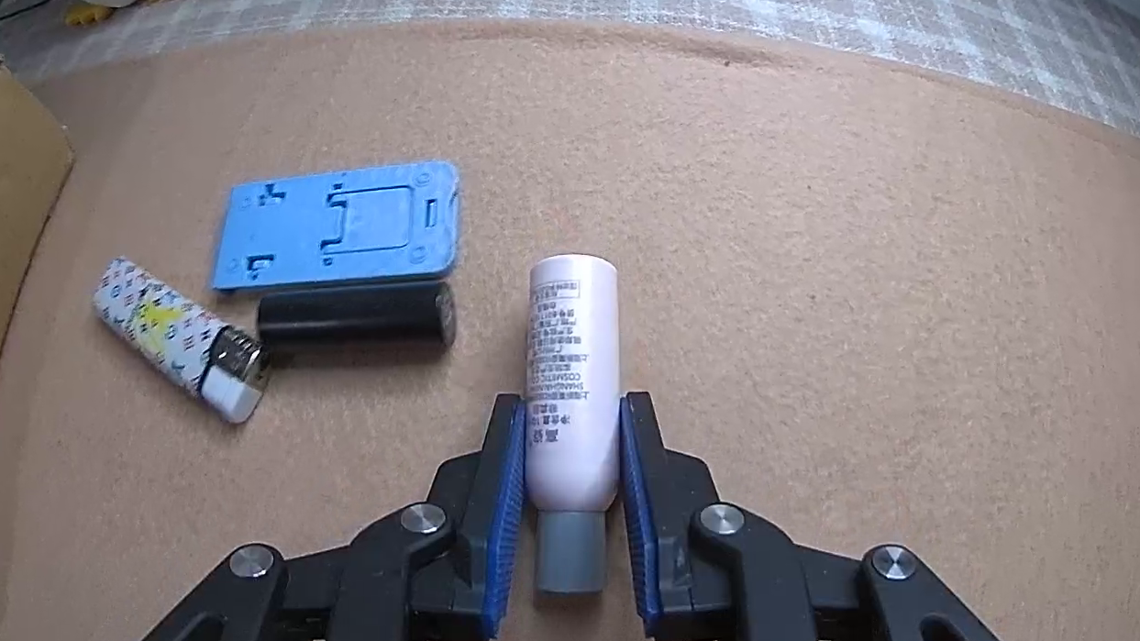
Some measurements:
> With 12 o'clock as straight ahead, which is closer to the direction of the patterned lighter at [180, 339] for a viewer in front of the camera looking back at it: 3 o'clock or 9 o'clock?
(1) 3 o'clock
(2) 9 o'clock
1
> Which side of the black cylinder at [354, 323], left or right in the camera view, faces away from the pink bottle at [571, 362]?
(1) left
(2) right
1
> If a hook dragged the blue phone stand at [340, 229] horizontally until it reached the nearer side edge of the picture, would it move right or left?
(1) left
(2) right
1
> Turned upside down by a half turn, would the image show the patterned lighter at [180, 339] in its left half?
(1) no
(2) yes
1
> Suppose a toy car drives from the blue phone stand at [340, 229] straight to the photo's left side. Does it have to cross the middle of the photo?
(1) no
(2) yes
1
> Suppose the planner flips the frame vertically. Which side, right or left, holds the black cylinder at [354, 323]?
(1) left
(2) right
1
